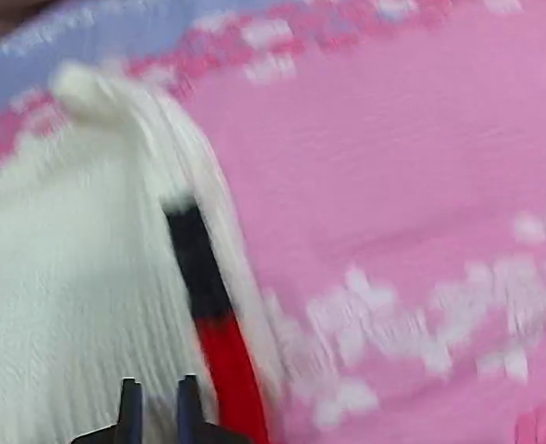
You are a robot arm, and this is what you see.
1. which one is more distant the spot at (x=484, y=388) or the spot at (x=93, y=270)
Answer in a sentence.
The spot at (x=93, y=270) is further.
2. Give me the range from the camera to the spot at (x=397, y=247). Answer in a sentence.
Its depth is about 19.0 cm.
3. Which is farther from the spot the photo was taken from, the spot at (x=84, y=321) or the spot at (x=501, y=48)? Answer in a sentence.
The spot at (x=501, y=48) is the more distant one.
